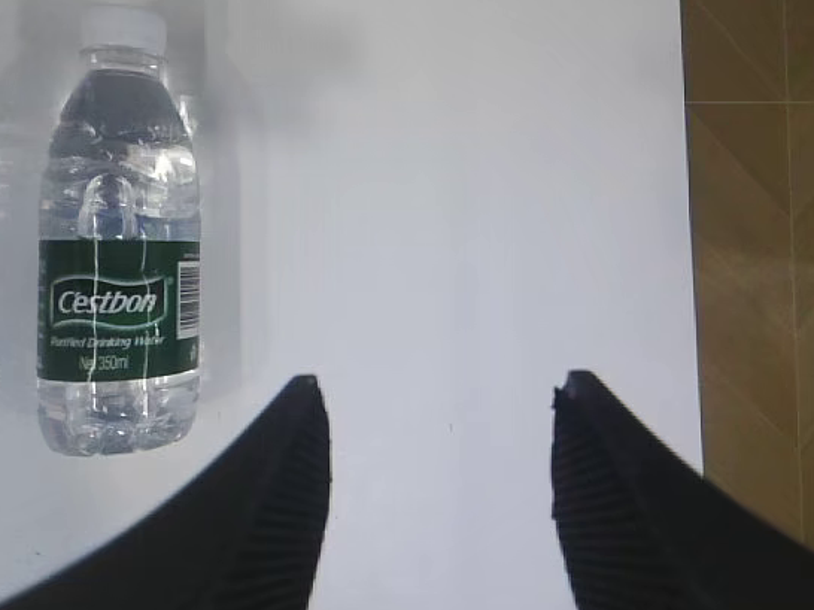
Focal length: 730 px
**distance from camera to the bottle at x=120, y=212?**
11.1 inches

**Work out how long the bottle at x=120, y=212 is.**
7.0 inches

